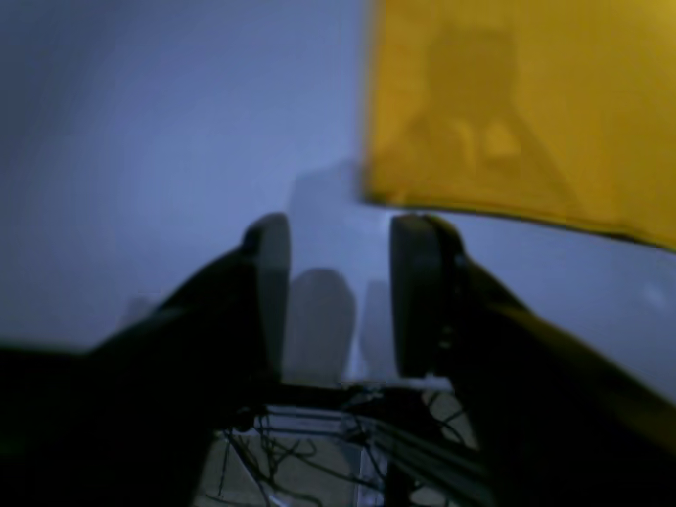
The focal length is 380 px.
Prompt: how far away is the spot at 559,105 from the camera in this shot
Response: 20.4 centimeters.

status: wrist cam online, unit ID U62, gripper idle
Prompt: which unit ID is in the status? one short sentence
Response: The unit ID is U62.

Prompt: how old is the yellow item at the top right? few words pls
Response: Can't tell from a photo

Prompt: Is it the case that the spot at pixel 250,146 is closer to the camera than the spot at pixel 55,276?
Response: No

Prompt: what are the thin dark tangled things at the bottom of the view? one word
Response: Cables

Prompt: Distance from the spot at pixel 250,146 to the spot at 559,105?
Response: Just about 16.8 centimeters.

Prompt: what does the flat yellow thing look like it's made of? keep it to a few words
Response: Some kind of fabric

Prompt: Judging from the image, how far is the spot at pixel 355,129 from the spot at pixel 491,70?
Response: Just about 8.9 centimeters.

